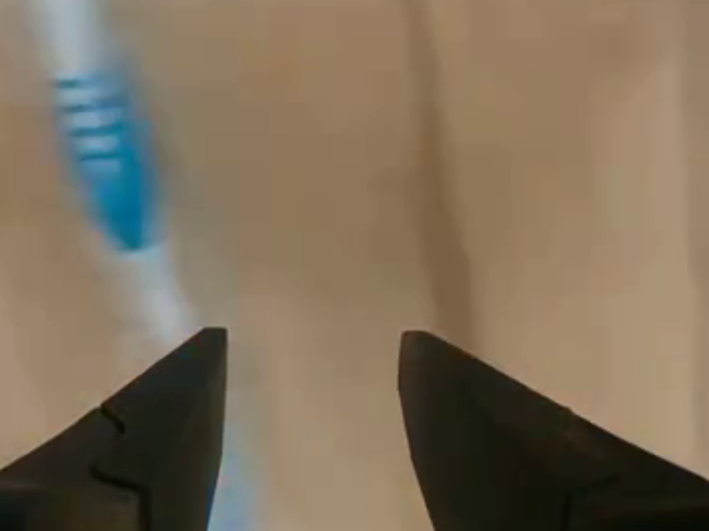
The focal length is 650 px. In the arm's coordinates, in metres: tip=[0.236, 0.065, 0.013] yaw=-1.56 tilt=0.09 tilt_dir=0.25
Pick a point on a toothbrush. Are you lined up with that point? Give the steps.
Toothbrush: pixel (103, 127)
Going straight down, the gripper lands at: (319, 297)
Gap right in the picture ≈ -0.043 m
Gap up in the picture ≈ 0.034 m
Picture right, in the arm's axes = (cos(yaw), sin(yaw)) = (cos(-1.56), sin(-1.56)) = (0.011, -1.000)
Picture up, in the arm's axes = (-sin(yaw), cos(yaw)) = (1.000, 0.011)
Move = gap right * picture right + gap up * picture up = -0.043 * (0.011, -1.000) + 0.034 * (1.000, 0.011) = (0.034, 0.043) m
New position = tip + move = (0.236, 0.065) + (0.034, 0.043) = (0.270, 0.108) m
Length of the move = sqrt(0.034^2 + 0.043^2) = 0.055 m
Lined up (within 0.02 m)? 0.055 >= 0.02, so no
